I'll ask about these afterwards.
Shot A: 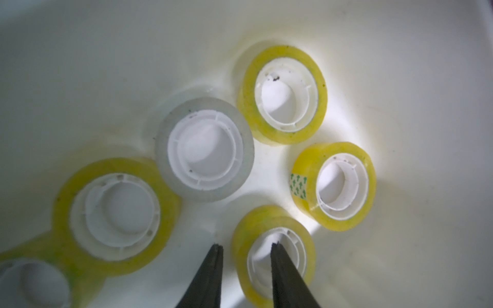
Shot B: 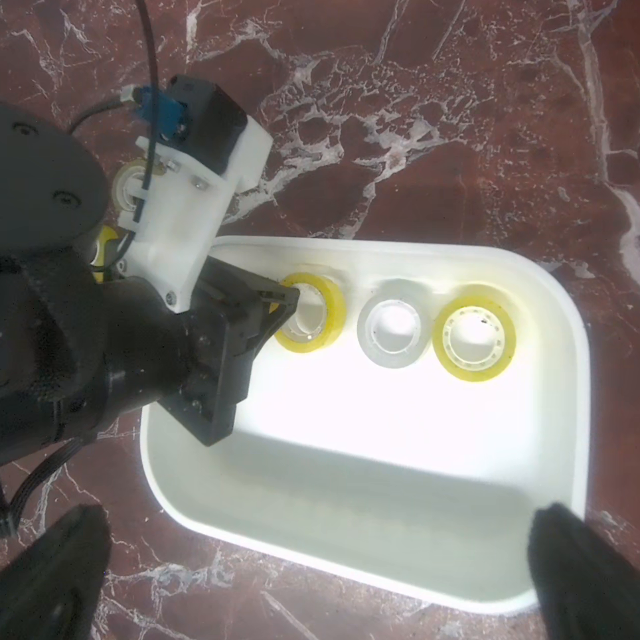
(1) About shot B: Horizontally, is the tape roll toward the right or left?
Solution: right
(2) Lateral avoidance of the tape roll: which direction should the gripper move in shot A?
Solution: left
